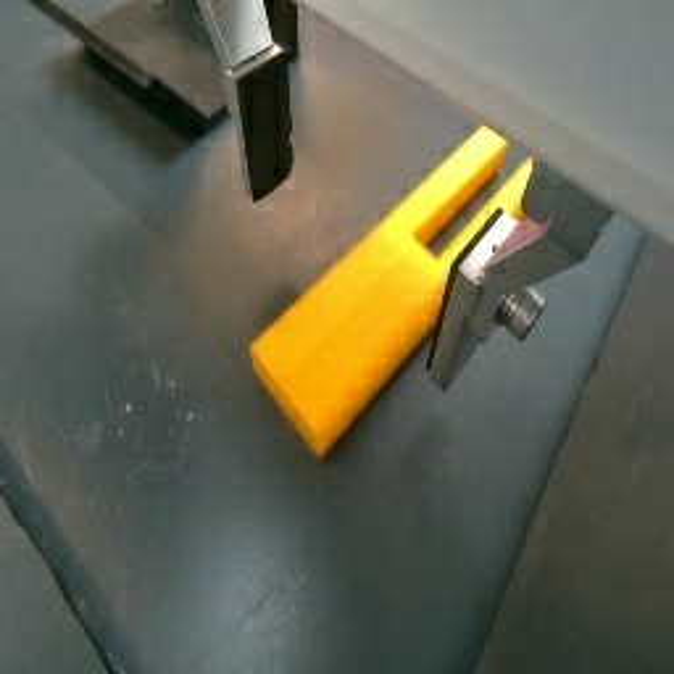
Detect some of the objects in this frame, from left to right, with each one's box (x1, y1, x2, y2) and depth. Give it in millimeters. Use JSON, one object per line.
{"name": "black metal plate", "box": [34, 0, 298, 129], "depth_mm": 252}
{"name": "yellow plastic block", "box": [250, 129, 529, 455], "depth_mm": 151}

